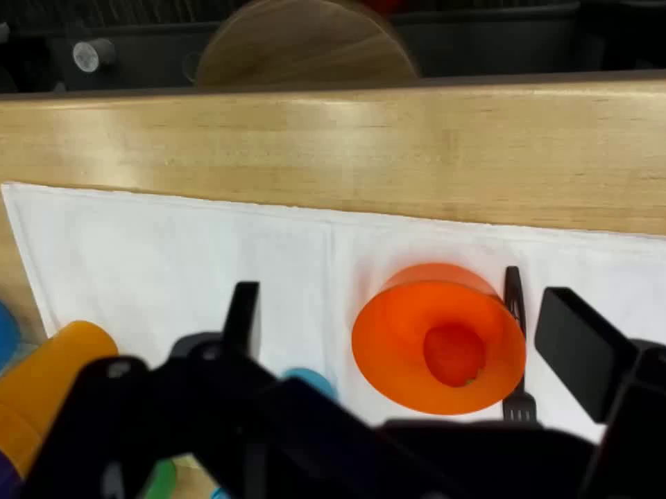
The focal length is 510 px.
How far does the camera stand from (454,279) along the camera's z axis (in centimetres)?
35.4

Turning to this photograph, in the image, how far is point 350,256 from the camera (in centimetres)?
40.3

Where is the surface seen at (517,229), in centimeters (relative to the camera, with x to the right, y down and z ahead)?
(12.9, -1.4, 36.2)

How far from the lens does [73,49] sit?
1.38 metres

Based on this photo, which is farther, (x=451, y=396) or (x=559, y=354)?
(x=451, y=396)

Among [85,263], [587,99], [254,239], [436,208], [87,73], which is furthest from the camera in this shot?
[87,73]

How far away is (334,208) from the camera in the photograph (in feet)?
1.28

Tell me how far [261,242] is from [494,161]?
188 mm

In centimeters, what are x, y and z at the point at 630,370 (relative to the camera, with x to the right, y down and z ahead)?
(6.8, 2.8, 12.0)

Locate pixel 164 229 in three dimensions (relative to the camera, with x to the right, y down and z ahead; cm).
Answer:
(-14.5, -1.8, 43.0)

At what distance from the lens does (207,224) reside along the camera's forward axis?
420mm

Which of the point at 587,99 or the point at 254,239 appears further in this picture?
the point at 254,239

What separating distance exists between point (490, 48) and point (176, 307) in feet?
3.23

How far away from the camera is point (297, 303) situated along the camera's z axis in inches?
17.17

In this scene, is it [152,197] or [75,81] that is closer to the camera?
[152,197]

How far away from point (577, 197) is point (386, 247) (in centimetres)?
13.4

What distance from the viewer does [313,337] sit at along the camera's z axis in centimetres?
45.0

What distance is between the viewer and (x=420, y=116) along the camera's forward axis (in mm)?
343

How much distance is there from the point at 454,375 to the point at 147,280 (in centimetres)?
28.1

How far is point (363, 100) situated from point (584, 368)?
0.25m

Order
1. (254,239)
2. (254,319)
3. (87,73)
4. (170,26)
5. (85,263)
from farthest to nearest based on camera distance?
(87,73) → (170,26) → (85,263) → (254,239) → (254,319)

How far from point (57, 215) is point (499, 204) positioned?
0.37 meters

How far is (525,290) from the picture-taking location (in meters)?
0.38
